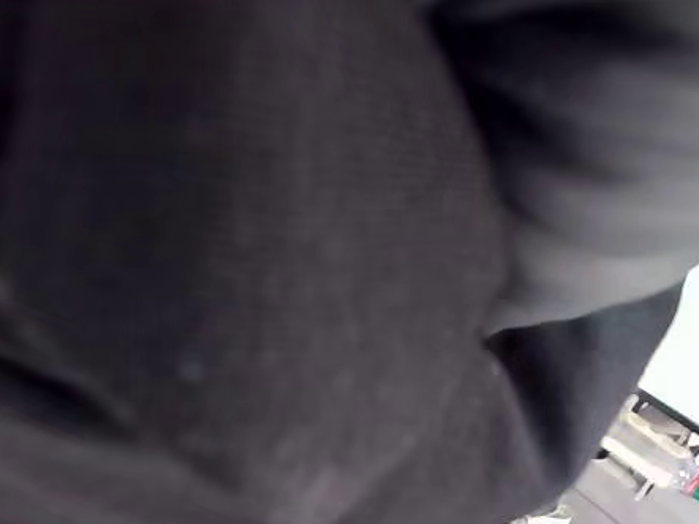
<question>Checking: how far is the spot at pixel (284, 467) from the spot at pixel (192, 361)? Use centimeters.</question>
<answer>Approx. 1.7 cm.</answer>
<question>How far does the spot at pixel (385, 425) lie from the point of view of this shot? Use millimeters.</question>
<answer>Approx. 63 mm.</answer>
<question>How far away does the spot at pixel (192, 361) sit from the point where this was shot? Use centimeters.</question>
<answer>Approx. 5.4 cm.</answer>
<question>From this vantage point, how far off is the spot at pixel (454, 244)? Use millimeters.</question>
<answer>Approx. 63 mm.</answer>
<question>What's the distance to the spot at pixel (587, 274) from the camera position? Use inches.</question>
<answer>Approx. 2.7 in.</answer>
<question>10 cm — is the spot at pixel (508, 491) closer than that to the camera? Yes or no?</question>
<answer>Yes.</answer>
